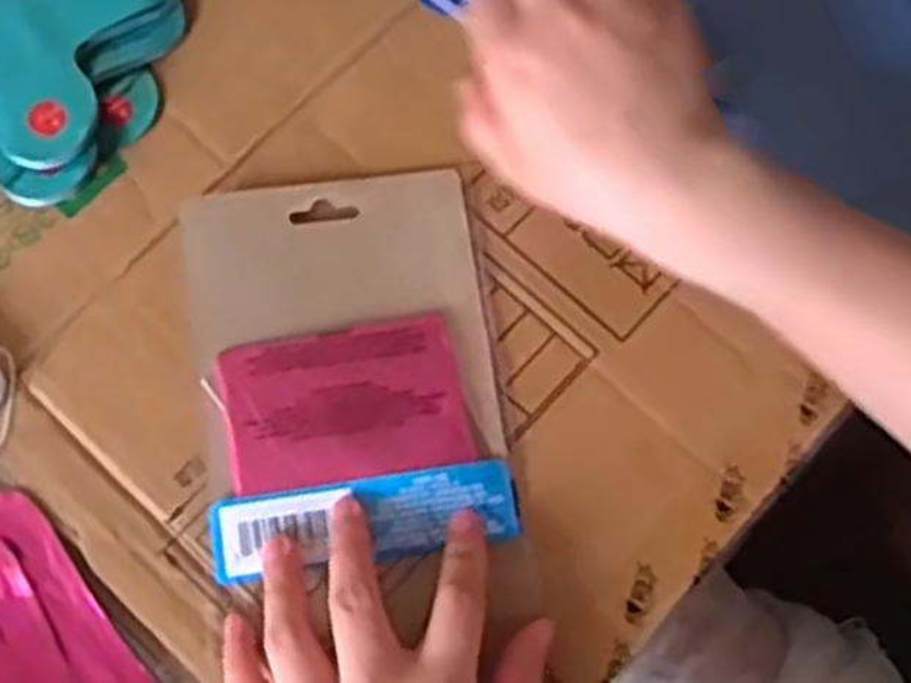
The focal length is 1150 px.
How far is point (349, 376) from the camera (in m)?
0.443
